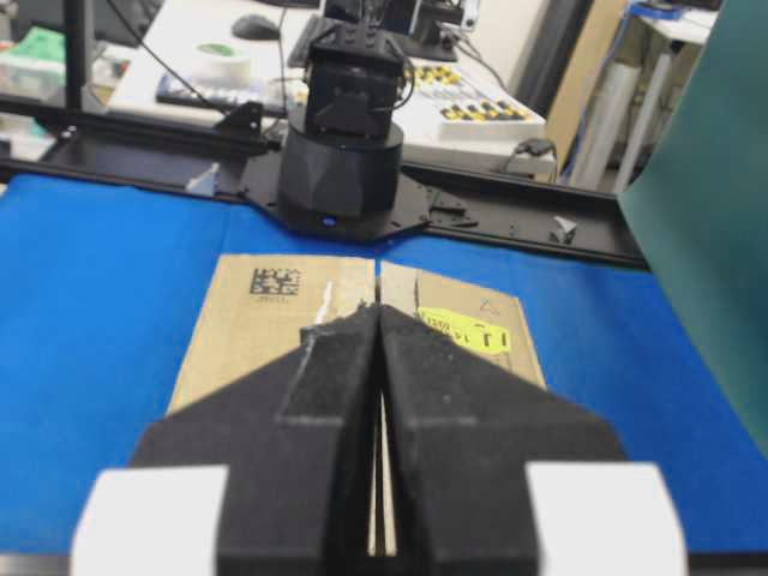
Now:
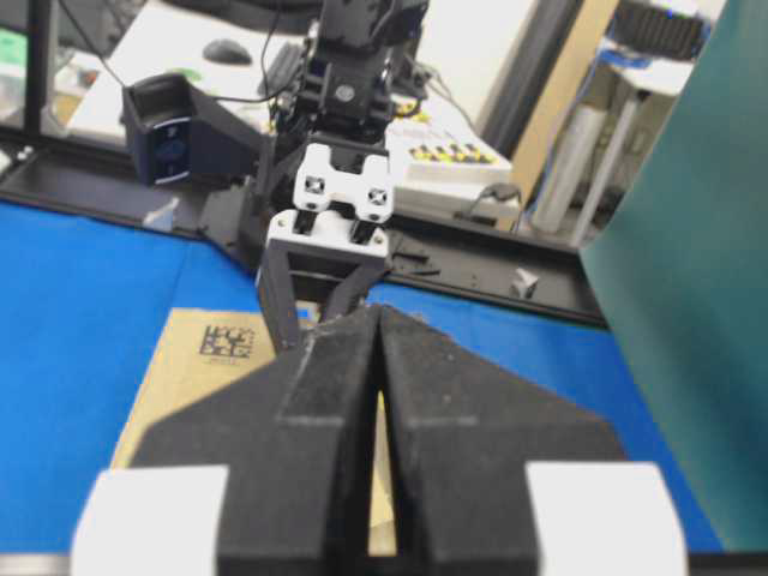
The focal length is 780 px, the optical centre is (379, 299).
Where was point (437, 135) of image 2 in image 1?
[468, 94]
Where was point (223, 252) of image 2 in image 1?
[264, 211]
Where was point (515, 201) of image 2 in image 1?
[550, 155]
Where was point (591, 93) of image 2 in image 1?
[623, 48]
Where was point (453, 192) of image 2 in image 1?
[487, 149]
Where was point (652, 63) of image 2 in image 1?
[684, 14]
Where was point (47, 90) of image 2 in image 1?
[86, 70]
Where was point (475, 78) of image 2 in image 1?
[504, 43]
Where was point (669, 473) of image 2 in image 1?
[715, 402]
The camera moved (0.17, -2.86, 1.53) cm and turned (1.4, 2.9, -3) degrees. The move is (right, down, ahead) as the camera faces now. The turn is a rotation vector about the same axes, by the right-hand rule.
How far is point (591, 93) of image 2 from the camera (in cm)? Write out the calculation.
Match in image 1: (623, 48)
Lens distortion: small
With the camera's turn undone = (623, 48) rotated by (-1.4, -2.9, 3) degrees = (591, 84)
Shift in y = 84 - 93 = -9 px, too small to triangulate
Depth: about 271.6 cm
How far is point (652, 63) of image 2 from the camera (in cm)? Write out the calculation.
Match in image 1: (684, 14)
Lens distortion: small
With the camera's turn undone = (684, 14) rotated by (-1.4, -2.9, 3) degrees = (651, 55)
Shift in y = 55 - 63 = -8 px, too small to triangulate
Depth: about 257.8 cm
